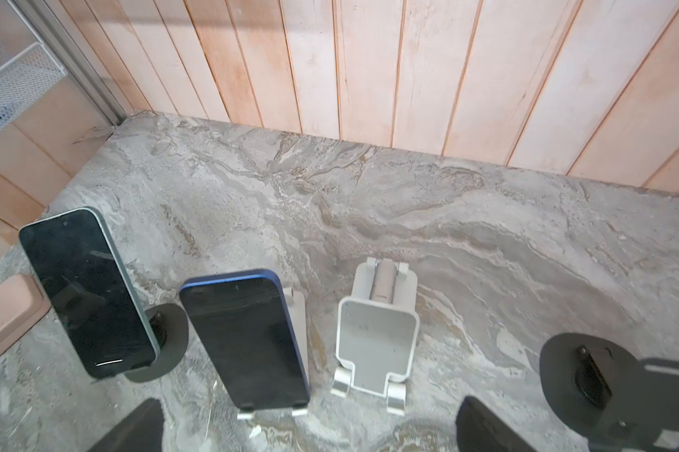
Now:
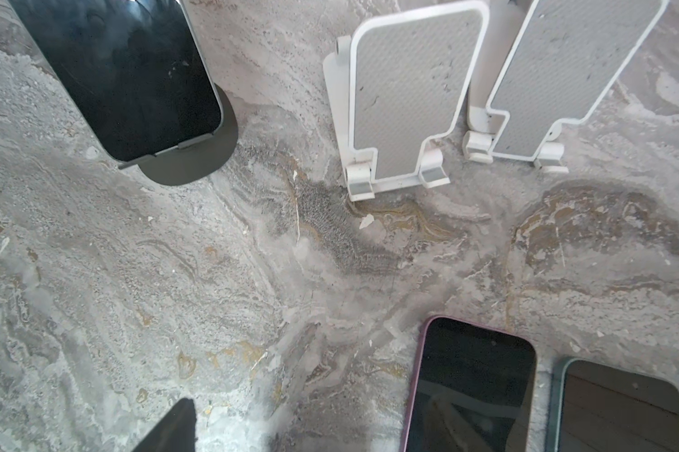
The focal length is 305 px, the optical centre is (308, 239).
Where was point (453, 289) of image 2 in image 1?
out of view
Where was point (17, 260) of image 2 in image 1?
[30, 426]
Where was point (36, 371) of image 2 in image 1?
out of view
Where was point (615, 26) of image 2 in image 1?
[394, 326]
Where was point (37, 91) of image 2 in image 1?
hidden
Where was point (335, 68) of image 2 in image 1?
hidden
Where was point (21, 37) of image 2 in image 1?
hidden
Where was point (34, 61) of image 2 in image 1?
hidden
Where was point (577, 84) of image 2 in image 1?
[389, 353]
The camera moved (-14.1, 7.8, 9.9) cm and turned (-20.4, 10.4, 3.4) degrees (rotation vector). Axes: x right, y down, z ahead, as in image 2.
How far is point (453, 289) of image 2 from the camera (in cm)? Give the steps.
Same point in image 1: out of view, so can't triangulate
Depth by eye ≈ 21.0 cm
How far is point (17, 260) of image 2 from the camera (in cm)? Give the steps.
Same point in image 1: (30, 426)
Lens distortion: small, but non-square pixels can throw off triangulation
Depth by eye ≈ 22.3 cm
